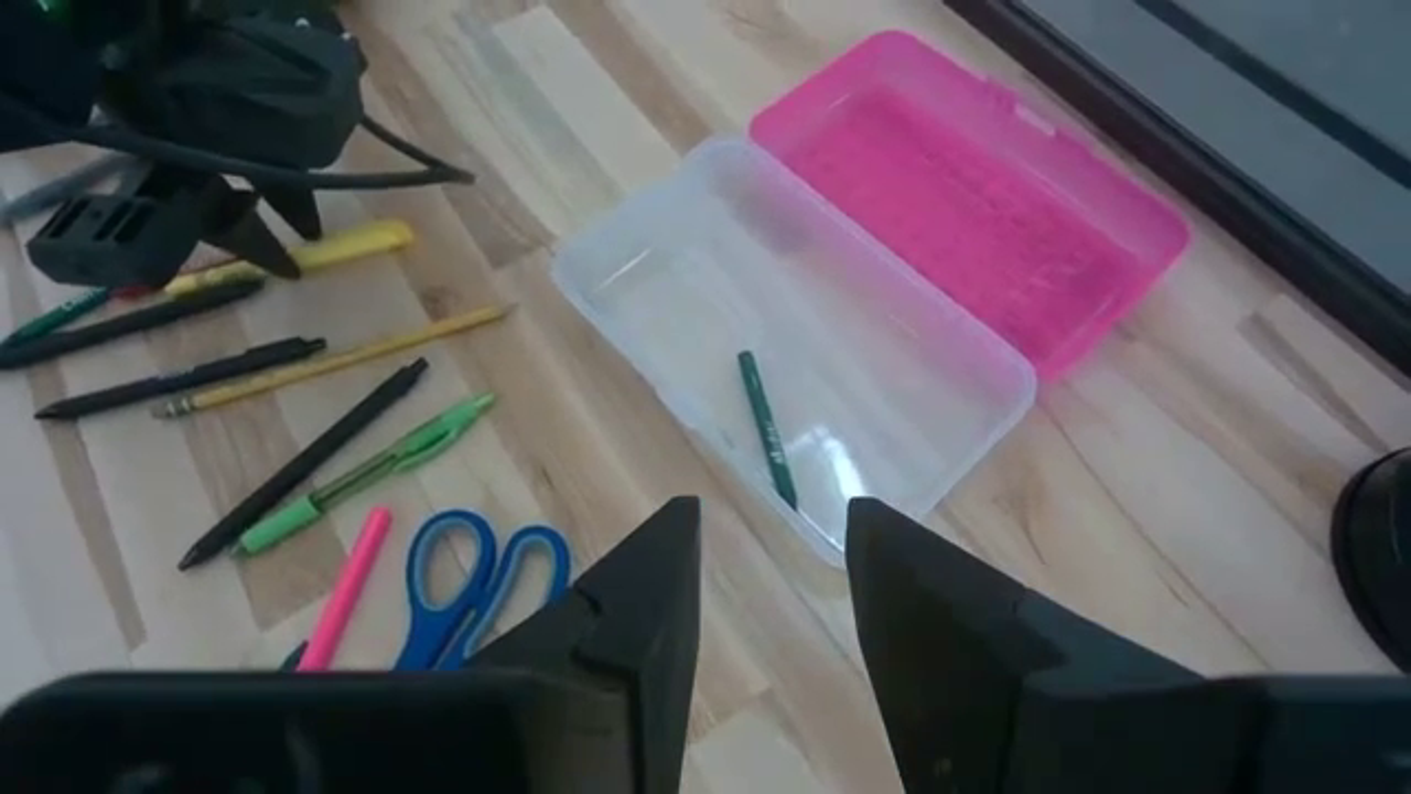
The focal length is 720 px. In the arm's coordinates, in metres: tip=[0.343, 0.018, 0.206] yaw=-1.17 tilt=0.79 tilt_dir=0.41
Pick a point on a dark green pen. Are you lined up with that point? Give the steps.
Dark green pen: pixel (761, 411)
Spot straight below the gripper: (739, 656)
Error right in the picture ≈ 0.013 m
Error up in the picture ≈ 0.115 m
Picture right, in the arm's axes = (cos(yaw), sin(yaw)) = (cos(-1.17), sin(-1.17)) = (0.390, -0.921)
Picture up, in the arm's axes = (-sin(yaw), cos(yaw)) = (0.921, 0.390)
Move = error right × picture right + error up × picture up = 0.013 × (0.390, -0.921) + 0.115 × (0.921, 0.390) = (0.111, 0.033) m
New position = tip + move = (0.343, 0.018) + (0.111, 0.033) = (0.454, 0.051) m
Distance to move = √(0.111² + 0.033²) = 0.116 m
Lined up (within 0.02 m)? 0.116 ≥ 0.02, so no
